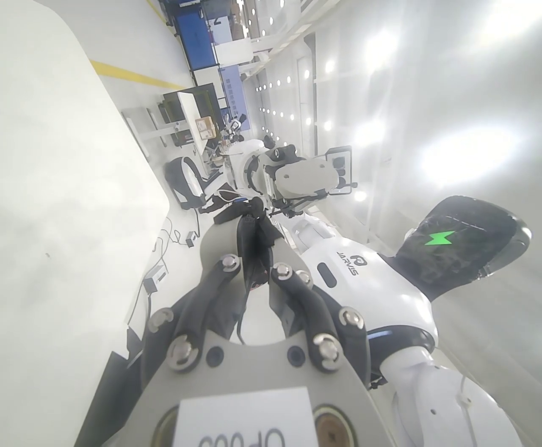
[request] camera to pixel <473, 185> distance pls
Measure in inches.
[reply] 121.5 in
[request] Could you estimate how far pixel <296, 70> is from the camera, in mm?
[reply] 6235 mm
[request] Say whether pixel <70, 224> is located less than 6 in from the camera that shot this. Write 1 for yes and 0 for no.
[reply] 0
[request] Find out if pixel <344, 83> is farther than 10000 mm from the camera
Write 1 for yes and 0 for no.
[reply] 0
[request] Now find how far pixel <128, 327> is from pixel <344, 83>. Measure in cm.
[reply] 619.8 cm
